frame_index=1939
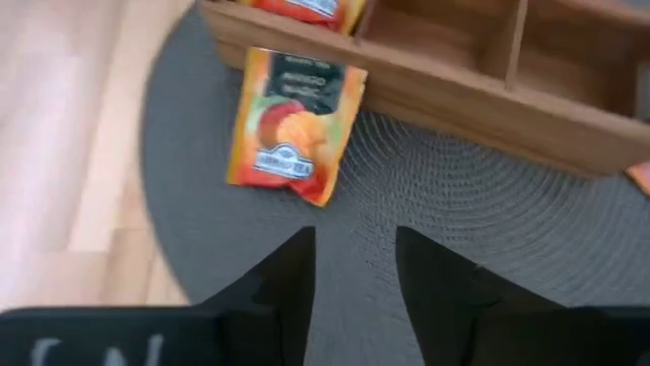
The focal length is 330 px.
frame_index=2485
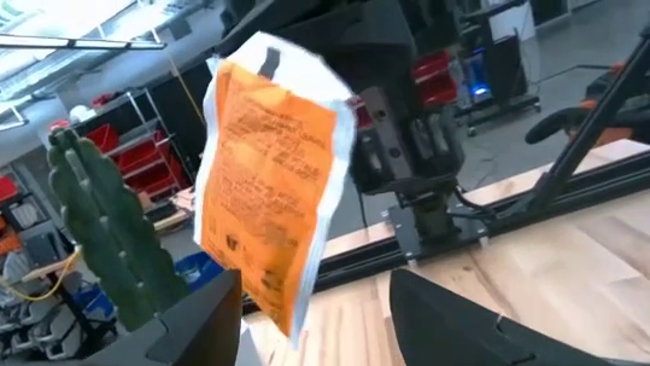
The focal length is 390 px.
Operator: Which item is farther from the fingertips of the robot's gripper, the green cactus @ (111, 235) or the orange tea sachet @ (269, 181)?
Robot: The green cactus
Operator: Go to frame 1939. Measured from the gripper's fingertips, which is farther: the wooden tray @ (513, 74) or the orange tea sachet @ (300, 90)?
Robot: The wooden tray
